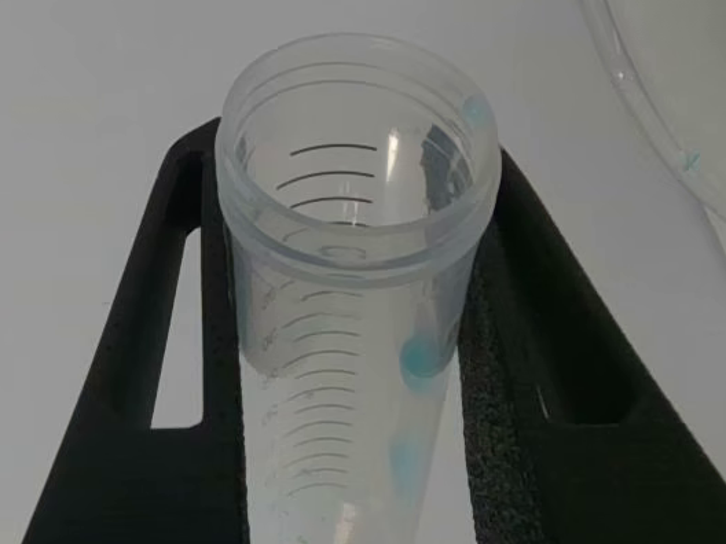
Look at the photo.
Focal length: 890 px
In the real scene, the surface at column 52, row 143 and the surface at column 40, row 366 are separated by 94 mm, point to point.
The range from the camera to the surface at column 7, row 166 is 364 mm.
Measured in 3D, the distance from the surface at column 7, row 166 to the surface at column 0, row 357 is 81 mm.
